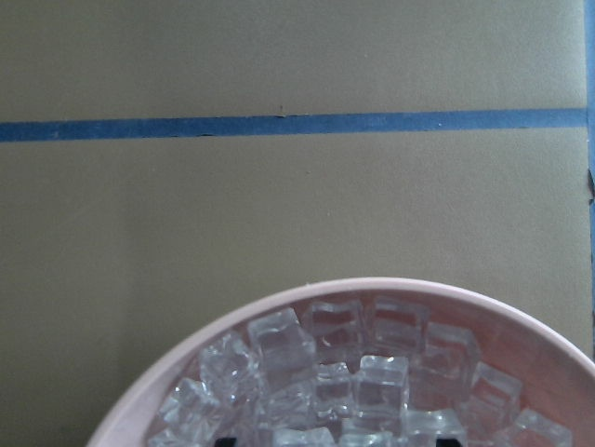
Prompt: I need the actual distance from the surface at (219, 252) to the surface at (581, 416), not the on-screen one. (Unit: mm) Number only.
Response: 172

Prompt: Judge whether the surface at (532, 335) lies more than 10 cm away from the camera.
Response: yes

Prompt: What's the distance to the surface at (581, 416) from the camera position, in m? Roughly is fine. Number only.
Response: 0.16

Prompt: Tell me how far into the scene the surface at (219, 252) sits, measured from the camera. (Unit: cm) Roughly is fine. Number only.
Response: 23

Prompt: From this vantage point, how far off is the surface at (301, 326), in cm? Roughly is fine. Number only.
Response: 18

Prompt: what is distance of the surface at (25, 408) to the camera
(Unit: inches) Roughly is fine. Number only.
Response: 9

